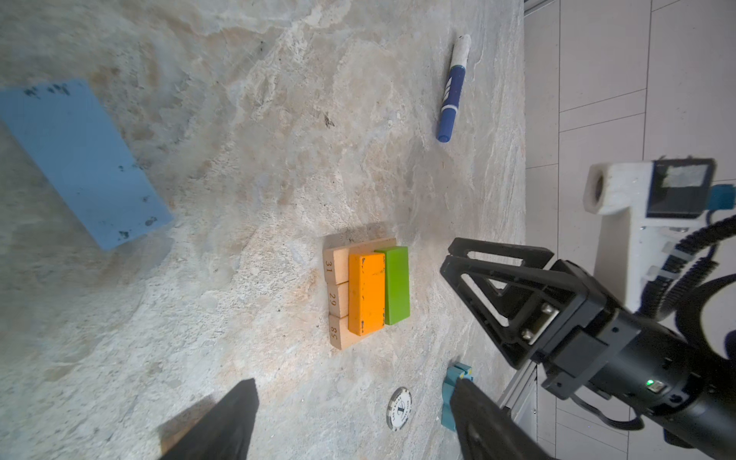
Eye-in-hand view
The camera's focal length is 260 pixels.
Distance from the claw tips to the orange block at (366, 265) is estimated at 10.9 centimeters.
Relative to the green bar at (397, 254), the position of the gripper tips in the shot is lower.
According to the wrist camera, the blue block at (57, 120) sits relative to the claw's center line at 8.4 centimeters up.
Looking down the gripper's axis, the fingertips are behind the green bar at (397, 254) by 13.1 centimeters.
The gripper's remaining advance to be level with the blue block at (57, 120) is 5.1 centimeters.
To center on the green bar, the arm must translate right.
